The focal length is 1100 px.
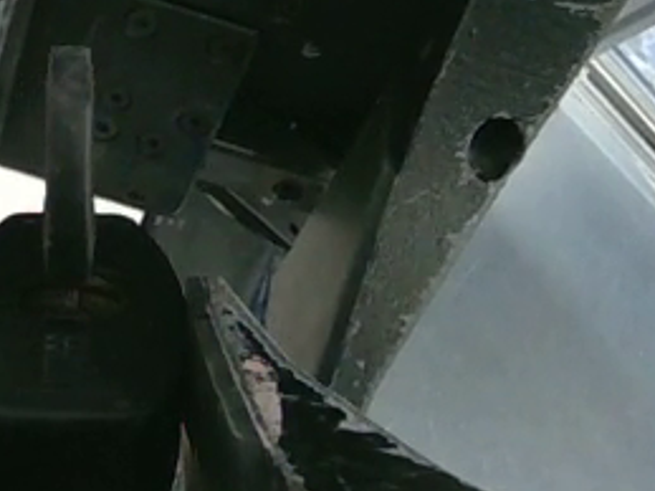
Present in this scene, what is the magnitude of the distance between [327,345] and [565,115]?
2.442ft

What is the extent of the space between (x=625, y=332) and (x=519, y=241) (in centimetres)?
11.6

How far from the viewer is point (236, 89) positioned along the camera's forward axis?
0.607 feet

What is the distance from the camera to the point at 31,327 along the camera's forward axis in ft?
0.400

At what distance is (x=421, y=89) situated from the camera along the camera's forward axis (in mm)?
161

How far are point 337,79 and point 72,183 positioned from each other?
75mm

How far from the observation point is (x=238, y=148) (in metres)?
0.200

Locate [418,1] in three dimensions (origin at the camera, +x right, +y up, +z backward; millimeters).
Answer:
(13, 38, -175)

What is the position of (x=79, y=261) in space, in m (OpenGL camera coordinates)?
(-0.028, -0.002, -0.122)

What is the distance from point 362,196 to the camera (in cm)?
16.6

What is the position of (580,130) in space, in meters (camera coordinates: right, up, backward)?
(0.185, 0.089, -0.883)

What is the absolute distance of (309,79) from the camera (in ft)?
0.615

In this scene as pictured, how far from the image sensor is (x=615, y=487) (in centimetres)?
66.4

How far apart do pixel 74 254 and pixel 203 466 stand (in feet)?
0.147

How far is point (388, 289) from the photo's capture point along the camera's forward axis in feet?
0.534

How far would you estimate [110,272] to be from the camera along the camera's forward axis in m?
0.128

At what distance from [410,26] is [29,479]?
117mm
